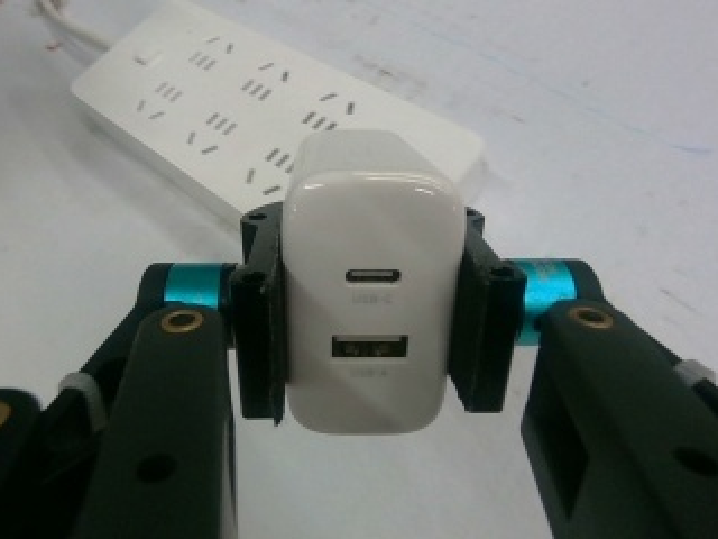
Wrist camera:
[request] is the camera less than 200 millimeters away from pixel x=438, y=349
(Y/N)
[reply] Y
[request] If you measured straight from pixel x=3, y=144 to pixel x=573, y=414 with a ruler, what would you get?
[reply] 352 millimeters
[request] Pixel x=573, y=414 is how far from the camera?
[reply] 67 millimeters
[request] Give me the range from the camera to pixel x=400, y=90.
[reply] 264 millimeters
